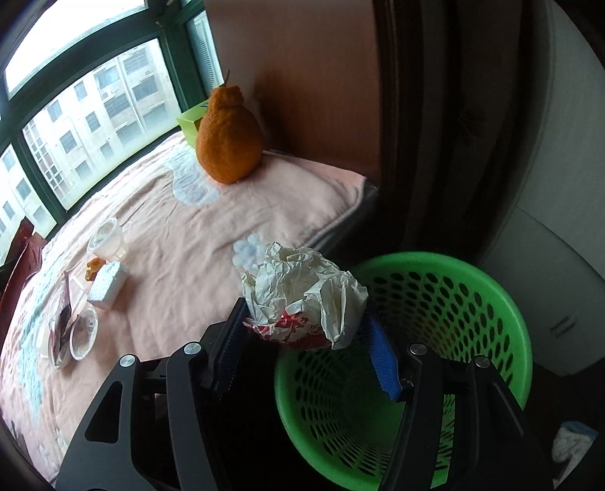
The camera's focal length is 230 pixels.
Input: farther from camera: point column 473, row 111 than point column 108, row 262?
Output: Yes.
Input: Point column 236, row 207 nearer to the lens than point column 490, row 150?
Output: Yes.
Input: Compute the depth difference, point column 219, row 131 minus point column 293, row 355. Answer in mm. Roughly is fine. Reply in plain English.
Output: Around 47 mm deeper.
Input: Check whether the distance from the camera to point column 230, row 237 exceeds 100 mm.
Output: Yes.
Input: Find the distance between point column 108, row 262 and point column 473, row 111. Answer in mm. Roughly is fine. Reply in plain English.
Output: It comes to 718 mm.
